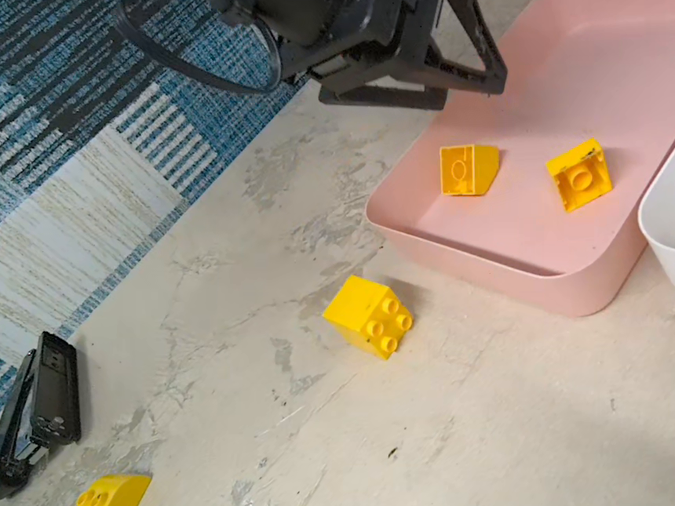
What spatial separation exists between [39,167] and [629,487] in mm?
656

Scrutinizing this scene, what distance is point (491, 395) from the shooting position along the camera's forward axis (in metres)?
0.262

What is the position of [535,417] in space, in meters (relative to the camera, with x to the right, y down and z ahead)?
(0.096, 0.075, 0.238)

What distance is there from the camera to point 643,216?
22.5 centimetres

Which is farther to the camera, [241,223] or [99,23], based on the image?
[99,23]

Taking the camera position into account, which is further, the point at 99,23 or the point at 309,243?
the point at 99,23

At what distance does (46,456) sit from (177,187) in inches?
13.58

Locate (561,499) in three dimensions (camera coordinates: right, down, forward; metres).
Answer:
(0.096, 0.100, 0.207)

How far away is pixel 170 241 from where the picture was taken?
2.118ft

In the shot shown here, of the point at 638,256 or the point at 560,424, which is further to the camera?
the point at 638,256

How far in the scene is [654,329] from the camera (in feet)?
0.748

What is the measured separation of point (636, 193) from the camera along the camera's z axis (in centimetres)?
28.3

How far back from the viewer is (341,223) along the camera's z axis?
0.460m

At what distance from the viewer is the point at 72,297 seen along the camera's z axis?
2.289 feet

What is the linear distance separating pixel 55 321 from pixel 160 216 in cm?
15.9

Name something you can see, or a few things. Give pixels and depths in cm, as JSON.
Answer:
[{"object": "beige counter", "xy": [530, 449], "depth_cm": 23.0}]

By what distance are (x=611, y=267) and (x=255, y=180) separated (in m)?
0.447

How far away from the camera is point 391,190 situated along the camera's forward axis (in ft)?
1.250
